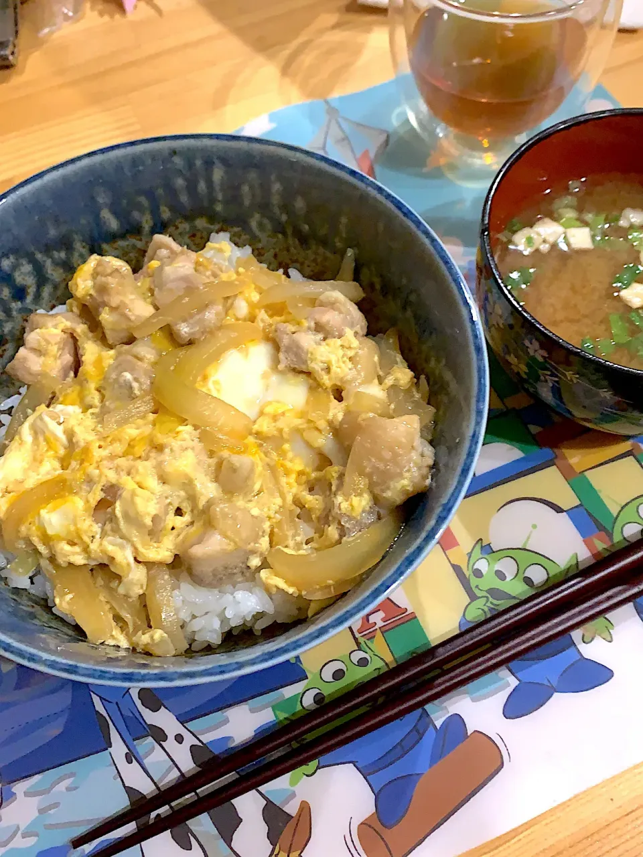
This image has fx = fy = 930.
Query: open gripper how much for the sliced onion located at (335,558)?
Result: 0.4in
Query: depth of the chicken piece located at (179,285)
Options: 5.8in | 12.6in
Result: 12.6in
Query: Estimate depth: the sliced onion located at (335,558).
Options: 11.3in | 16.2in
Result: 11.3in
